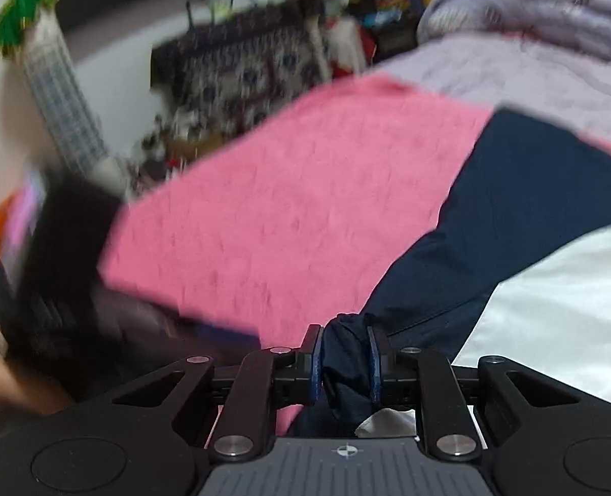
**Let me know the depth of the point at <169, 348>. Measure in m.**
0.166 m

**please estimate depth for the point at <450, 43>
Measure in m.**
0.836 m

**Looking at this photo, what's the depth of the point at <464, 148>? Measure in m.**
0.448 m

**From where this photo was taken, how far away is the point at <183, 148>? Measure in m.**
1.466 m

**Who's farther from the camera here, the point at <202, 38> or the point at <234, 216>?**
the point at <202, 38>

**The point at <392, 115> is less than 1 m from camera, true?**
yes

